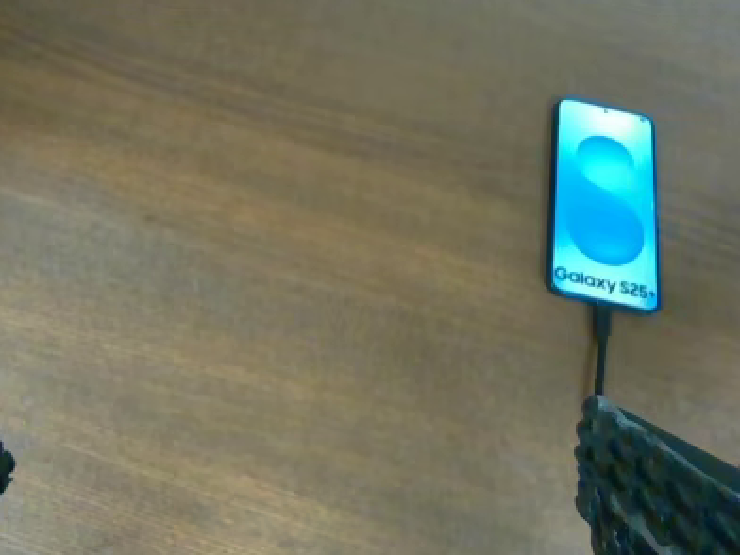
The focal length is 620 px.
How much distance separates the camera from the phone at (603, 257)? 41.0 centimetres
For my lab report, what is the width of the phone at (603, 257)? 7.6 centimetres
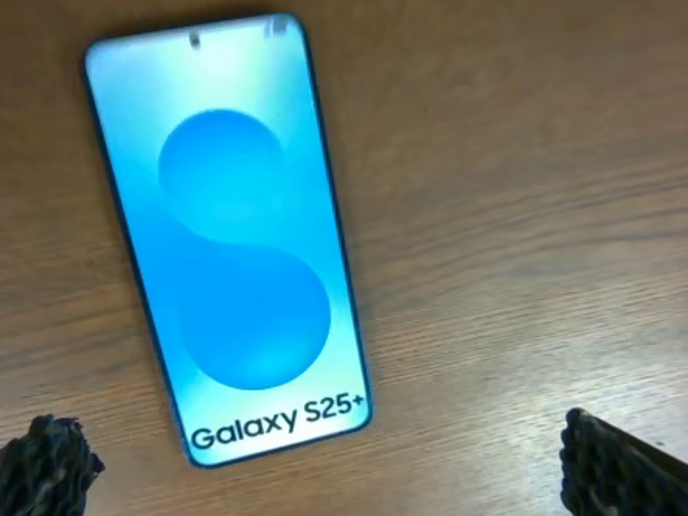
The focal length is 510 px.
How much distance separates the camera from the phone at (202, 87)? 16.7 centimetres
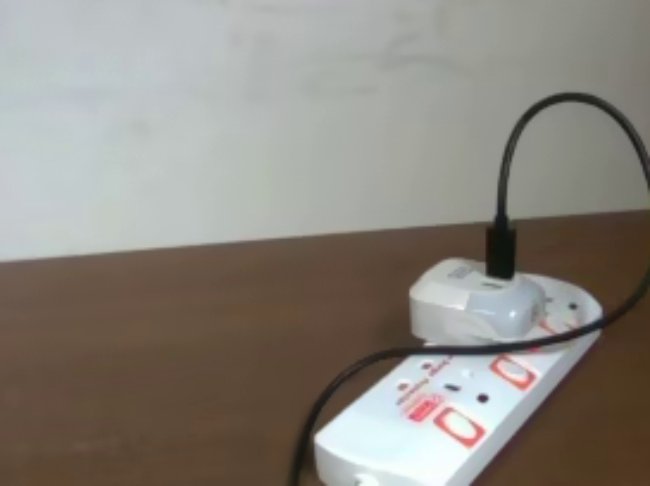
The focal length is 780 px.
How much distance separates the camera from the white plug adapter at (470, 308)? 39.3 centimetres
